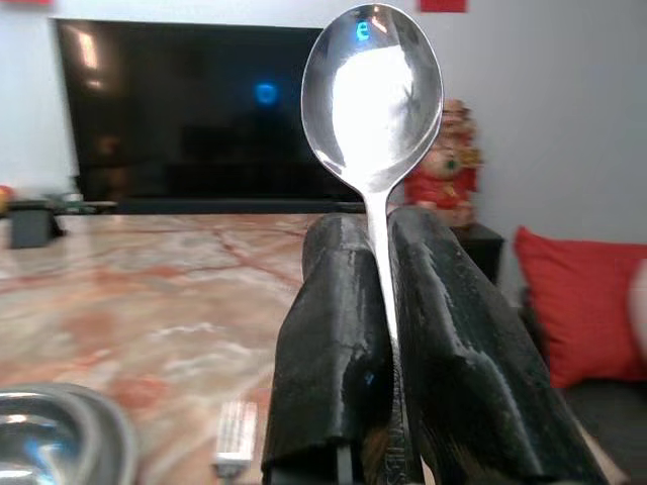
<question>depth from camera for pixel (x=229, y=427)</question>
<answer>294 mm</answer>
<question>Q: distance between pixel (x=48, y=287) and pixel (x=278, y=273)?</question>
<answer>310 mm</answer>
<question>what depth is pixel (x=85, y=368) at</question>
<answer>370 mm</answer>
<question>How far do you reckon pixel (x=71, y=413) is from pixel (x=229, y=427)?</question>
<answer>103 mm</answer>
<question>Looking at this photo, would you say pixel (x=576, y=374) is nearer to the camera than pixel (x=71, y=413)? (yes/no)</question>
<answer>no</answer>
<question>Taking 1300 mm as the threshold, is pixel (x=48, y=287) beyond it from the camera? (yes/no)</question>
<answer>no</answer>
